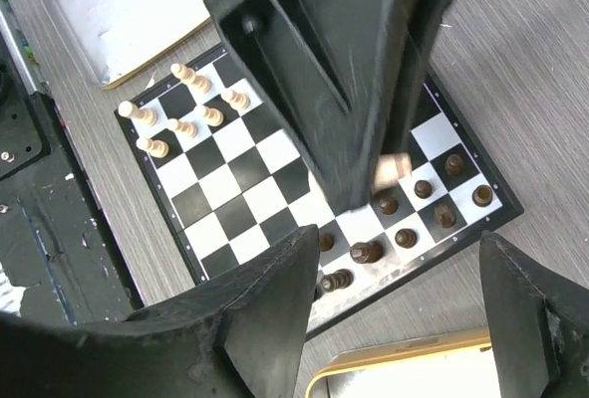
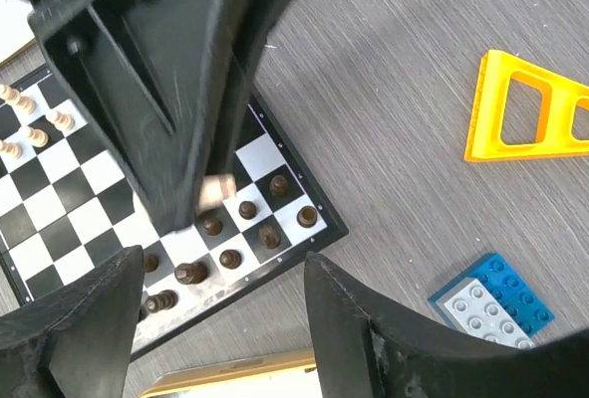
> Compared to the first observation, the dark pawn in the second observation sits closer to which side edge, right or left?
left
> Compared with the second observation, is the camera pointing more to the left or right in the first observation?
left
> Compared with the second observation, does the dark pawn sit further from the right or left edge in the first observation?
left
